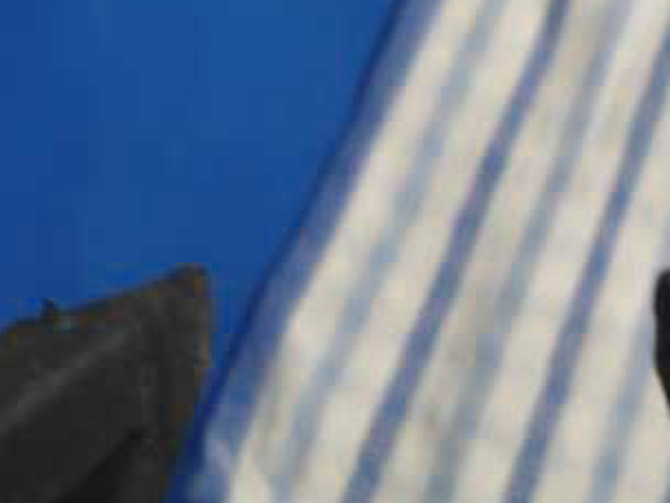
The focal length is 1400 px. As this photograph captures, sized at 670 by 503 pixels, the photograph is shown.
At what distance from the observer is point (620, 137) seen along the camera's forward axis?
27.5cm

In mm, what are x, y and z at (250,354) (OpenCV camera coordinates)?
(-15, 19, 255)

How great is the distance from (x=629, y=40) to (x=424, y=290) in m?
0.07

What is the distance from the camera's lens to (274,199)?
0.27 metres

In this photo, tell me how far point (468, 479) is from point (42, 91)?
0.376ft

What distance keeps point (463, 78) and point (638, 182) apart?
0.135ft

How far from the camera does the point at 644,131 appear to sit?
0.905 ft

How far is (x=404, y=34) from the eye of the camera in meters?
0.29

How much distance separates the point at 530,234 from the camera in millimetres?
266

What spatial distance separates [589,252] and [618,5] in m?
0.06

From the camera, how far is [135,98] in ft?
0.92

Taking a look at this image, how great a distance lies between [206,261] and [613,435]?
82 mm

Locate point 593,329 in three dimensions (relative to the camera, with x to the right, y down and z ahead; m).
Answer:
(0.048, 0.014, 0.256)

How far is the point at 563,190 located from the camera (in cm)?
27.0

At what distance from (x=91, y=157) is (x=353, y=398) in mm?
71

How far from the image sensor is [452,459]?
24.6 centimetres

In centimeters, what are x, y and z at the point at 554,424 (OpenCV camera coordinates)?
(3.9, 3.1, 24.8)

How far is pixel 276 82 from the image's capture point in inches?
11.13
